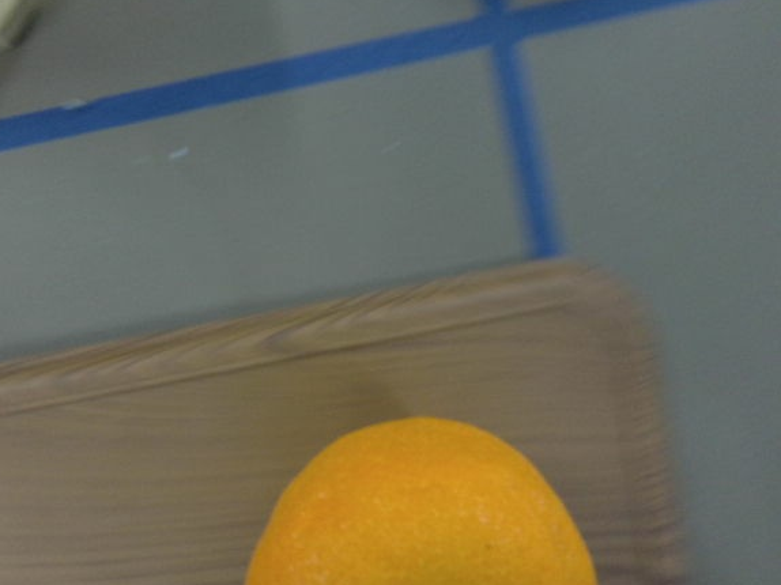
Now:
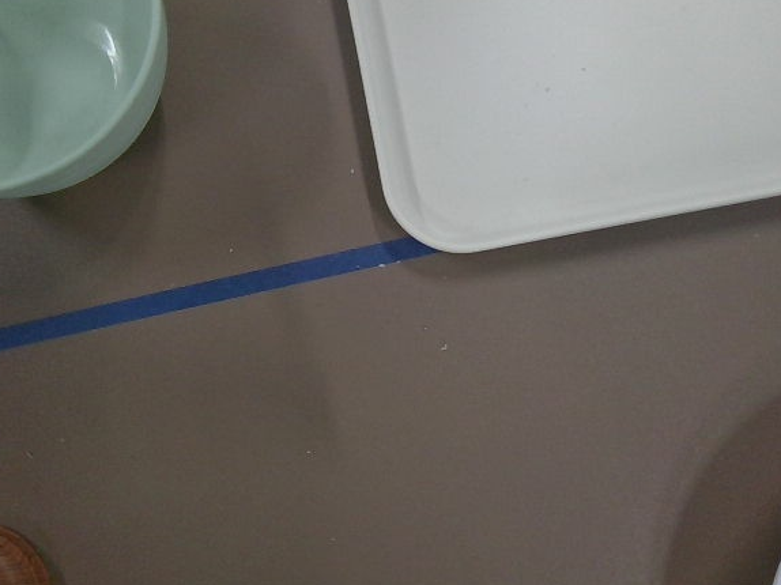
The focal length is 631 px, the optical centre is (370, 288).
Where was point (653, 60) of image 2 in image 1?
out of view
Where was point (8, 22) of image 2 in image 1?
out of view
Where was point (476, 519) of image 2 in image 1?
out of view
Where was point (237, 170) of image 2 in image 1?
out of view
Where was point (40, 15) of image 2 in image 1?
out of view
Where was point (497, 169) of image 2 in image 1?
out of view
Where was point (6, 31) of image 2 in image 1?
out of view
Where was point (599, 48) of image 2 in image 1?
out of view
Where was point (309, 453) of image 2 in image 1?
out of view
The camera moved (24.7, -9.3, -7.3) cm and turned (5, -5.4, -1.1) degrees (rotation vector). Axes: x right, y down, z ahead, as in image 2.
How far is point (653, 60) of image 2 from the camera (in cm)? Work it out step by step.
In image 1: out of view, so can't triangulate
Depth by eye ~ 28.8 cm
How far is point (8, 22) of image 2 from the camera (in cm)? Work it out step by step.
In image 1: out of view, so can't triangulate
Depth by eye ~ 28.5 cm
